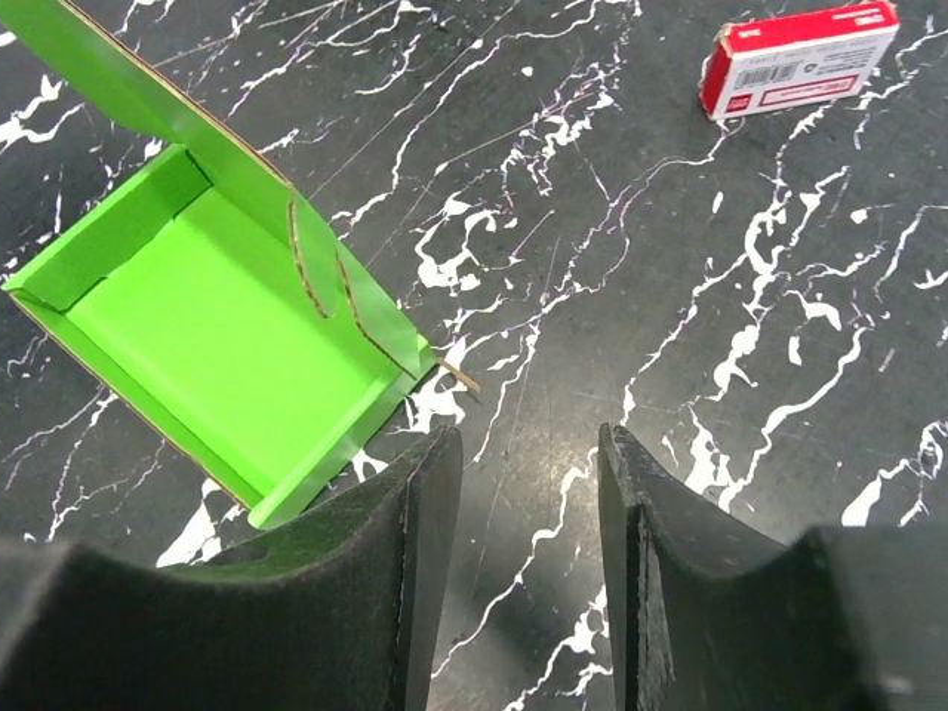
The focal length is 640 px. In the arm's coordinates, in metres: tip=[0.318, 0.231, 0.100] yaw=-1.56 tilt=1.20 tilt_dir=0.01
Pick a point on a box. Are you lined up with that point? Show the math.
Box: pixel (791, 59)
Where the gripper would land if it went straight down: (535, 488)
Gap right in the picture ≈ 0.102 m
Gap up in the picture ≈ 0.161 m
Picture right, in the arm's axes = (cos(yaw), sin(yaw)) = (cos(-1.56), sin(-1.56)) = (0.011, -1.000)
Picture up, in the arm's axes = (-sin(yaw), cos(yaw)) = (1.000, 0.011)
Move = gap right × picture right + gap up × picture up = 0.102 × (0.011, -1.000) + 0.161 × (1.000, 0.011) = (0.162, -0.100) m
New position = tip + move = (0.318, 0.231) + (0.162, -0.100) = (0.480, 0.131) m
Length of the move = √(0.162² + (-0.100)²) = 0.190 m
Lined up (within 0.02 m)? 0.190 ≥ 0.02, so no
